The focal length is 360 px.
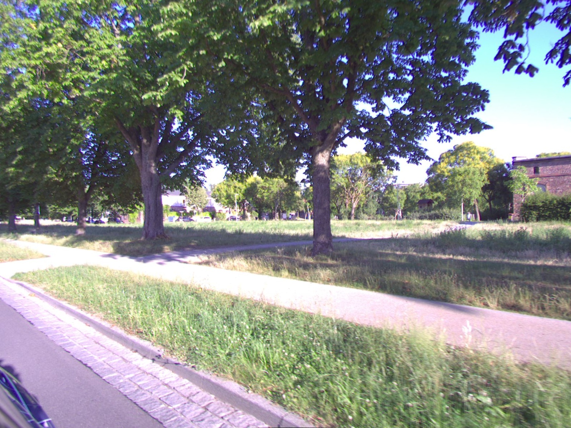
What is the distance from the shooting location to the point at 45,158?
71.6 feet

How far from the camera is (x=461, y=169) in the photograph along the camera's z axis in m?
40.1

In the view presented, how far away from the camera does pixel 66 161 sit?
70.8 feet

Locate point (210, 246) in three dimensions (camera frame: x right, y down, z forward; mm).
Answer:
(-3364, 1437, 16047)

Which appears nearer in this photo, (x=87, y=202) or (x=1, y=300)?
(x=1, y=300)

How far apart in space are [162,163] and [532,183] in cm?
3477

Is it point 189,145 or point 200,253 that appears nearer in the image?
point 200,253

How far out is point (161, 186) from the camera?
16193 mm

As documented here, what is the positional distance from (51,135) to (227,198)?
37.8 metres

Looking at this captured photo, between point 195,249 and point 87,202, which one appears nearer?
point 195,249

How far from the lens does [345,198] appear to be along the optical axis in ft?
164

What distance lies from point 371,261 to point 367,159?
163 inches

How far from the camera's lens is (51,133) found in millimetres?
21260

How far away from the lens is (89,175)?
22388 millimetres

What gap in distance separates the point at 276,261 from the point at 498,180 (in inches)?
1654

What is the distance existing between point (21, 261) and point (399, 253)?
44.6 feet

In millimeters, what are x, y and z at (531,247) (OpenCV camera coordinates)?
(8533, 1134, 12062)

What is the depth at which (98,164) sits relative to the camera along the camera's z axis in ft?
77.2

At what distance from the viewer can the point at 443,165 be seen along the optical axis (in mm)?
41460

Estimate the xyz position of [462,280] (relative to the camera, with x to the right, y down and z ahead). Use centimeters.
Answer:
(336, 122, 665)

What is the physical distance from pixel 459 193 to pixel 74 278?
4009 centimetres

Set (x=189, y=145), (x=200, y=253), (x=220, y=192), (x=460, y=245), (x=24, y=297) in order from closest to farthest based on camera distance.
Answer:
(x=24, y=297) → (x=460, y=245) → (x=200, y=253) → (x=189, y=145) → (x=220, y=192)

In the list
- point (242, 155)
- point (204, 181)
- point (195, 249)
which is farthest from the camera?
point (204, 181)
